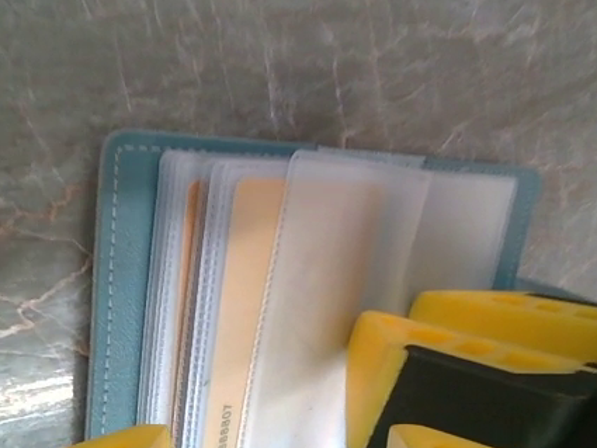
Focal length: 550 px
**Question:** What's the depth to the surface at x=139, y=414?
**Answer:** 13.3 cm

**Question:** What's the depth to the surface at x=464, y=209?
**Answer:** 18.6 cm

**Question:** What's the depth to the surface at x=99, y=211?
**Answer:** 12.1 cm

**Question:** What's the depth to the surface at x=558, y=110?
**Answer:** 21.5 cm

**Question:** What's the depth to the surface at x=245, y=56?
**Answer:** 13.5 cm

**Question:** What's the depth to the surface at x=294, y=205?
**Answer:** 13.4 cm

